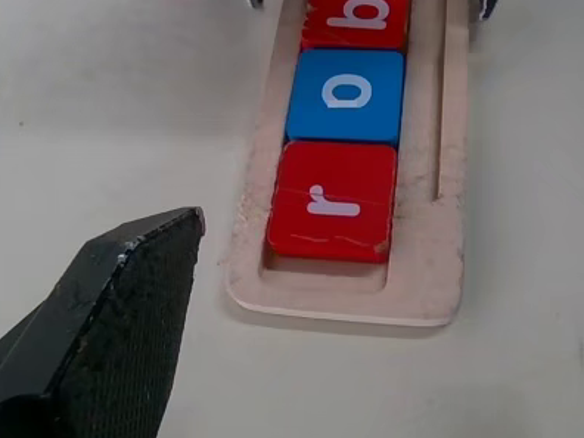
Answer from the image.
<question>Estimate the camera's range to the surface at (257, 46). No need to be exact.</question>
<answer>0.19 meters</answer>
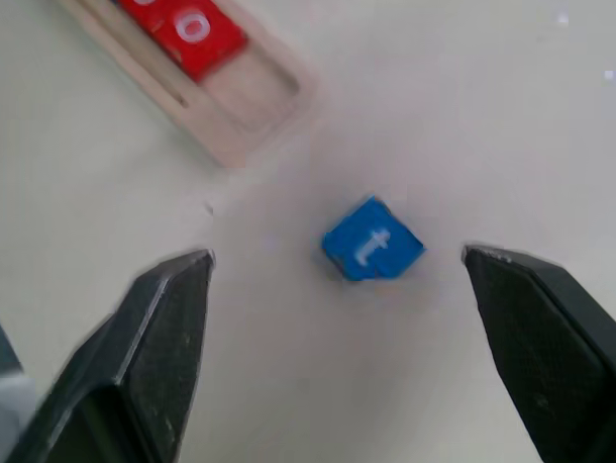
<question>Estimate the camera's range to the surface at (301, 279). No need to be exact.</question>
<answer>0.15 meters</answer>
